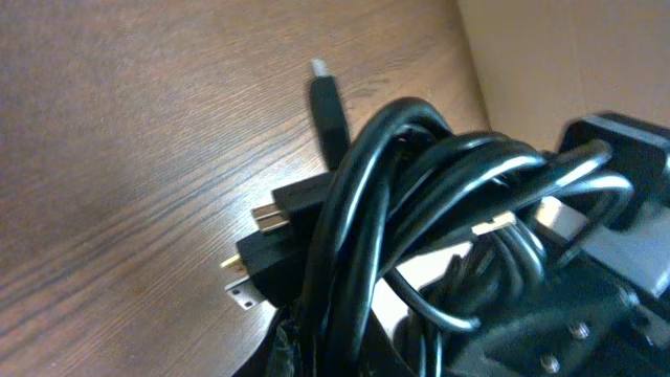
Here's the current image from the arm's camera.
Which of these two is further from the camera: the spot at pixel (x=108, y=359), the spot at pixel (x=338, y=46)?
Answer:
spot at pixel (x=338, y=46)
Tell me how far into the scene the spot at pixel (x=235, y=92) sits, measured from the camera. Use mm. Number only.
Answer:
279
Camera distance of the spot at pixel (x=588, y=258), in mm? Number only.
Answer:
156
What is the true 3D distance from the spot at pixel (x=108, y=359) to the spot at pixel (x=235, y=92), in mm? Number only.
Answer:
204
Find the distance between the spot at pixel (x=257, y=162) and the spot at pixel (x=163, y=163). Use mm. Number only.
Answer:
77
